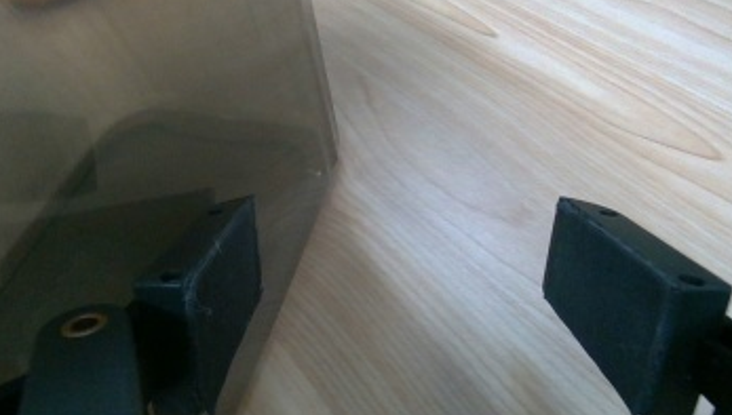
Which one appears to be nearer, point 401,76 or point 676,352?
point 676,352

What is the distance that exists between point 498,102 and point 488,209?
5.1cm

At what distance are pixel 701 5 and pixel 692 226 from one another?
4.30 inches

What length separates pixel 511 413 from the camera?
0.12 metres

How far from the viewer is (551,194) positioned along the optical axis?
0.511ft

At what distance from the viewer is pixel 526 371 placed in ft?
0.42

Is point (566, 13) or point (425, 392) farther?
point (566, 13)

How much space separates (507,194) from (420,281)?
0.142ft

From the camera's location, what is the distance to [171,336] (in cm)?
6.8

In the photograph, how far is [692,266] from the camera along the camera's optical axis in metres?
0.07

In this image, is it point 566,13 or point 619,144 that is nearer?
point 619,144

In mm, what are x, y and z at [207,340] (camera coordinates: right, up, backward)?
(-25, -21, -72)

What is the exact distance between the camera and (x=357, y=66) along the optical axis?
209 mm

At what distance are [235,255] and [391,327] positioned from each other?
0.07 meters

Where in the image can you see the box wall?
(104, 114)

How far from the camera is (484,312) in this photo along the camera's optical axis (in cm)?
13.8

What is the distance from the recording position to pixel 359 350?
139 mm

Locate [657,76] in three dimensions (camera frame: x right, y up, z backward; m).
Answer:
(0.110, 0.050, -0.175)
